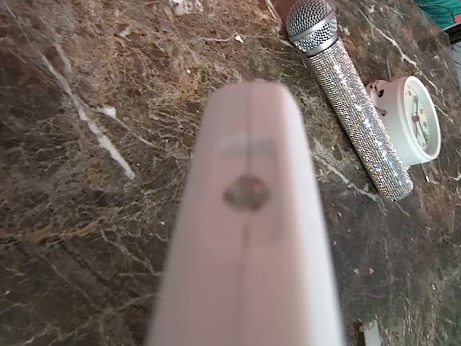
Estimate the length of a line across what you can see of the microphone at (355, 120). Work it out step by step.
True span ≈ 23.2 cm
Endpoints: (300, 0), (392, 200)
Span in the image = √((392 - 300)² + (200 - 0)²) = 220 px
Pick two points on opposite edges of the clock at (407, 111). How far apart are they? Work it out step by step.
True span ≈ 10.5 cm
Endpoints: (392, 80), (431, 160)
Span in the image = √((431 - 392)² + (160 - 80)²) = 89 px
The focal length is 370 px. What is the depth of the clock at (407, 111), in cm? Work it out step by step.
Depth = focal length · true span / span in the image = 370 · 10.5 / 89 = 43.7 cm
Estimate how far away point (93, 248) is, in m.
0.202
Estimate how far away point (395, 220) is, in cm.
44.9
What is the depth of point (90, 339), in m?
0.191
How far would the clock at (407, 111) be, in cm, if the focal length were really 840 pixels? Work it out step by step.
Depth = focal length · true span / span in the image = 840 · 10.5 / 89 = 99.1 cm
